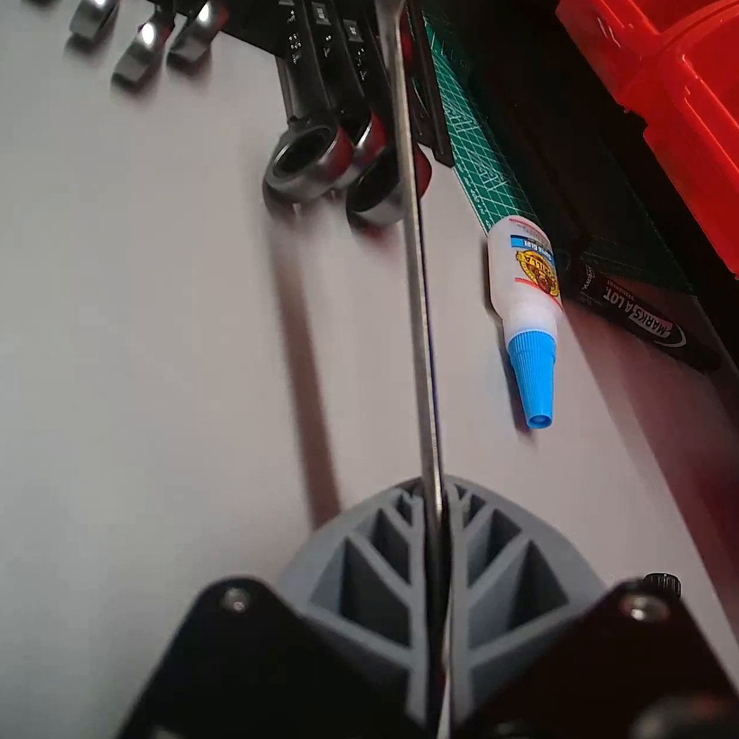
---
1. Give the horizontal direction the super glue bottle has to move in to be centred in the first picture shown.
Left
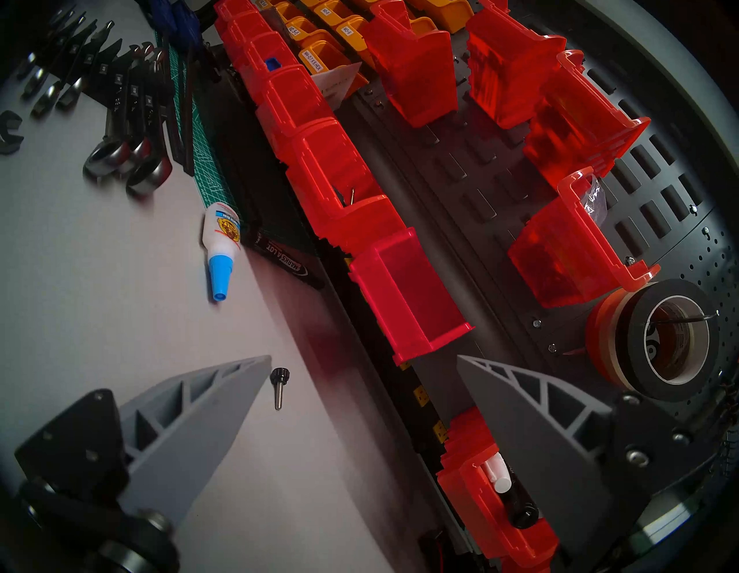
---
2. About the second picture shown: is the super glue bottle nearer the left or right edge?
Left
